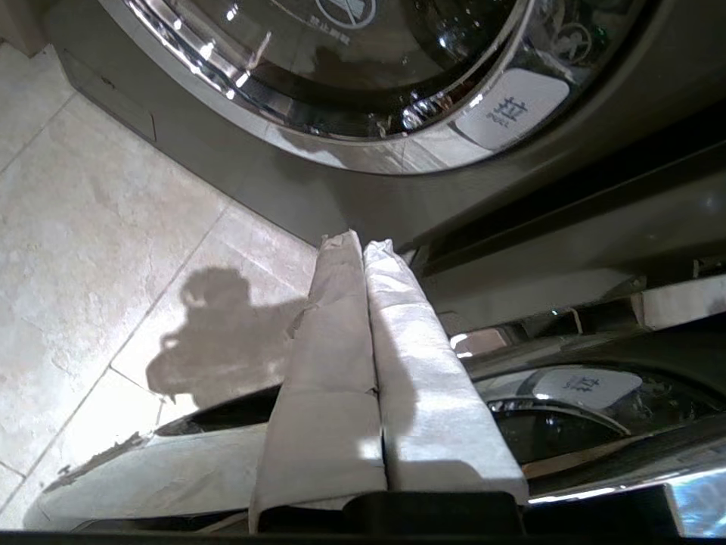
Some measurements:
How far does the spot at x=147, y=201 lie from the point of view of this shot in cm? Number only. 87
is the spot at x=277, y=35 behind the spot at x=209, y=350 depth-wise
True or false? false
what is distance of the spot at x=225, y=359 to the camera
(Unit: cm) Number only. 86
distance camera the spot at x=195, y=247
(Unit: cm) Number only. 89
Depth of the spot at x=45, y=91 from the viewer in cm? Number only. 86
So how far away from us is the spot at x=191, y=334 in this picture in cm? Number only. 86
how far away is the spot at x=45, y=91 from the spot at x=147, y=201
(Unit: cm) Number only. 28
